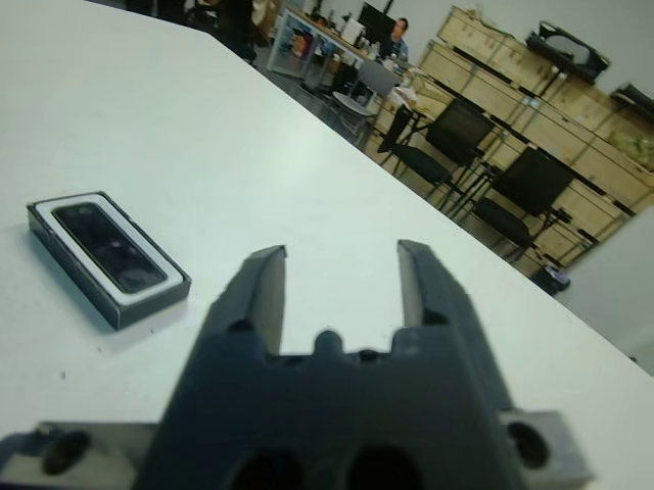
Question: distance from camera to point (511, 95)?
Answer: 7.6 ft.

Question: Is point (567, 179) located more distant from the camera compared to point (365, 439)? True or false?
Answer: True.

Question: Find the distance between point (586, 185) and the camera.
Answer: 6.7 ft.

